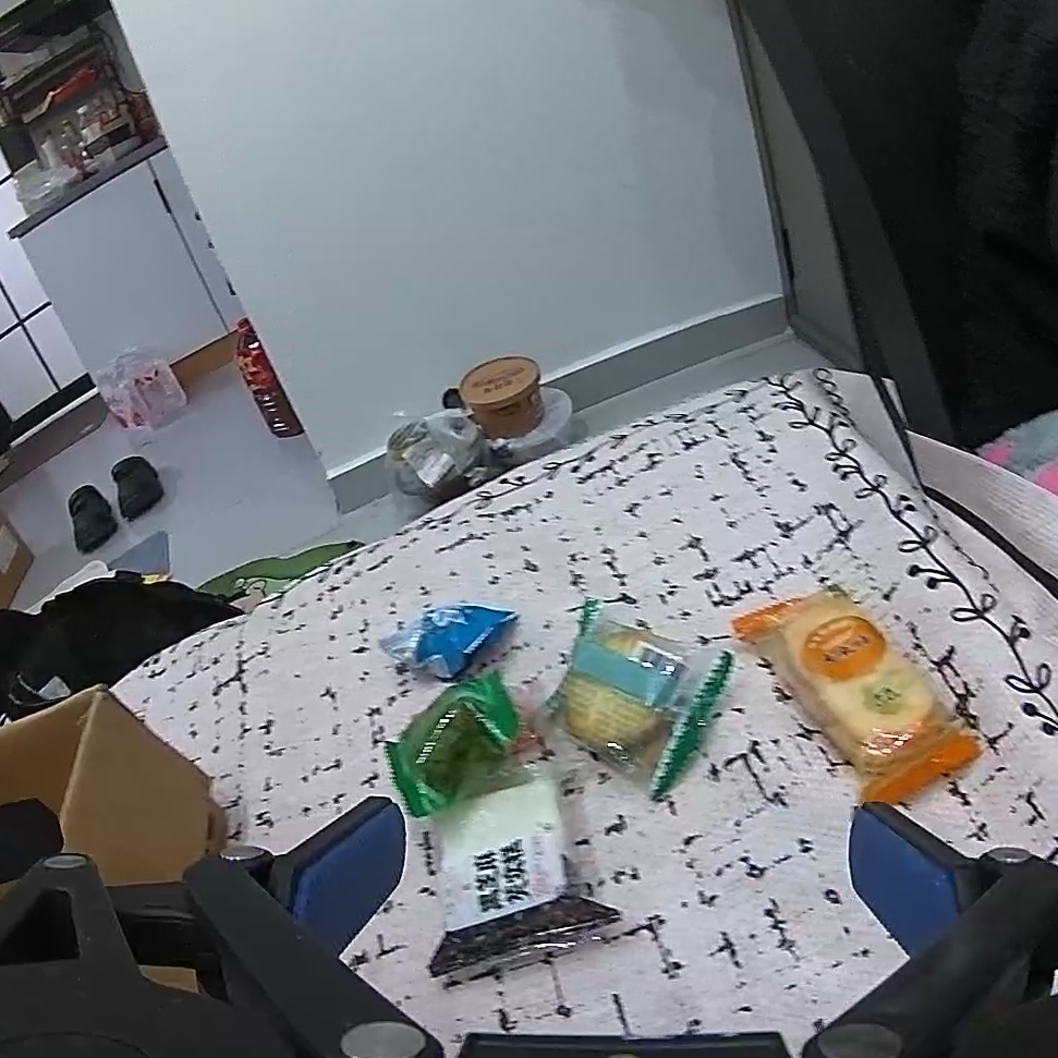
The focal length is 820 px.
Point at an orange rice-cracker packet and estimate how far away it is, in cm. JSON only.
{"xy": [864, 694], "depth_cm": 28.4}
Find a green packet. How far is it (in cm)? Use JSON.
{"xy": [471, 729], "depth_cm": 30.3}
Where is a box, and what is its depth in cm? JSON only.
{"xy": [125, 798], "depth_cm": 28.9}
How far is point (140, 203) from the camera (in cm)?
189.4
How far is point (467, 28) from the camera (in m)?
1.025
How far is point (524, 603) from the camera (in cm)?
39.9
